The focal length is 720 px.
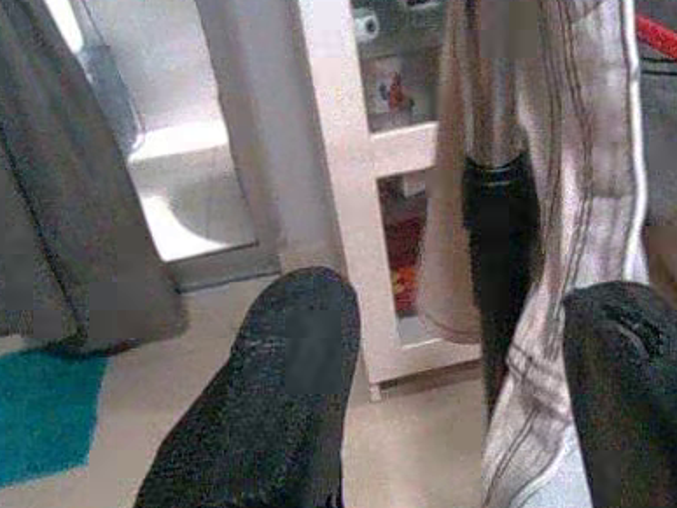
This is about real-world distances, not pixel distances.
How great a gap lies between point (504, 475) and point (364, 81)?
76.7cm

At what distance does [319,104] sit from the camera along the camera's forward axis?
0.893 m

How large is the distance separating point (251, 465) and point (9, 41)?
3.609ft

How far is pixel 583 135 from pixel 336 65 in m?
0.673

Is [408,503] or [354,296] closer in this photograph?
[354,296]

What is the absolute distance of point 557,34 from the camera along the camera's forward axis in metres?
0.234

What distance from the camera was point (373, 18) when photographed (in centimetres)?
88.8

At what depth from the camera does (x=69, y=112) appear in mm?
1093

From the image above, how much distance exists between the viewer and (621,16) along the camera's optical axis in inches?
8.19

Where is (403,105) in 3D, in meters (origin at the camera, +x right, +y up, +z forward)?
(0.090, 0.202, 0.972)

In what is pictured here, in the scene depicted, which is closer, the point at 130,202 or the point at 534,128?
the point at 534,128

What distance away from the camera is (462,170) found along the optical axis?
1.140 feet

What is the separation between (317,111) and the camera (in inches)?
35.49

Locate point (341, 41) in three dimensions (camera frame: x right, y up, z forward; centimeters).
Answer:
(0.5, 25.6, 86.1)

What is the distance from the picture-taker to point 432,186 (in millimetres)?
380

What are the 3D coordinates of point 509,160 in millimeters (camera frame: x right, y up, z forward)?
(72, 39, 293)

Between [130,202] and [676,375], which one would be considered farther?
[130,202]

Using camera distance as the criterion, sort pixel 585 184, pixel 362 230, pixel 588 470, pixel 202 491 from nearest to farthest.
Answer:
pixel 202 491
pixel 588 470
pixel 585 184
pixel 362 230

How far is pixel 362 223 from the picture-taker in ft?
3.261

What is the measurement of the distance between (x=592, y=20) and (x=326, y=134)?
709 mm

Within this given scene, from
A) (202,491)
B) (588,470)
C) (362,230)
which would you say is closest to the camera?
(202,491)

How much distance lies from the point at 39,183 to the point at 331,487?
3.786 feet

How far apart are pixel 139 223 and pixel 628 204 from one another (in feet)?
3.617
